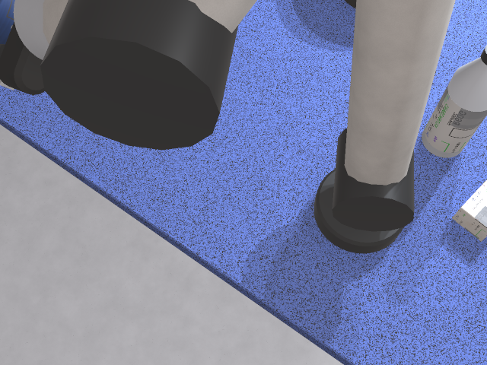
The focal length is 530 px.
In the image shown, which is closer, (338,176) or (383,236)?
(338,176)

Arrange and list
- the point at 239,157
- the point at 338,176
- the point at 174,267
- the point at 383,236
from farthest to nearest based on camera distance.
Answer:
the point at 174,267 > the point at 239,157 > the point at 383,236 > the point at 338,176

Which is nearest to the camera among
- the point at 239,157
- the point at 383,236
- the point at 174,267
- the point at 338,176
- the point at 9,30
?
the point at 9,30

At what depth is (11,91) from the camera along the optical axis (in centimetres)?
86.0

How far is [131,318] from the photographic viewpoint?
1452 millimetres

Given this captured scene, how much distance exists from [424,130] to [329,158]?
15.3cm

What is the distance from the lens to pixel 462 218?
0.734m

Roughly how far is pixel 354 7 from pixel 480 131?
0.316 m

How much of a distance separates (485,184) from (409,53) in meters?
0.395

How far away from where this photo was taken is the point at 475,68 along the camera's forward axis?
0.663 meters

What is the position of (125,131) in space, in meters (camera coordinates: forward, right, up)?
(0.315, -0.071, 0.030)

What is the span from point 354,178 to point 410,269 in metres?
0.185

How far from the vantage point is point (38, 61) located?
0.398 m

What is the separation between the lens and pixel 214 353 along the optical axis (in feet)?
4.619

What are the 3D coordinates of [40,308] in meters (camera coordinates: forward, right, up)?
(1.465, -0.564, -0.350)

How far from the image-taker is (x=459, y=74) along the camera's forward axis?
0.688m

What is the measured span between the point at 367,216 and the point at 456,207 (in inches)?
7.67

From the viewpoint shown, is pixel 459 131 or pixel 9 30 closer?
pixel 9 30

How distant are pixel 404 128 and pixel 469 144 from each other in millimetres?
357

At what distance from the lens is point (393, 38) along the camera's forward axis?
40.6 cm

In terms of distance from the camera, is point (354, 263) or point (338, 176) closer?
point (338, 176)

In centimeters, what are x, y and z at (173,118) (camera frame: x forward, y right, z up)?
(29.5, -3.9, 3.6)

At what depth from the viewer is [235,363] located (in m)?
1.396
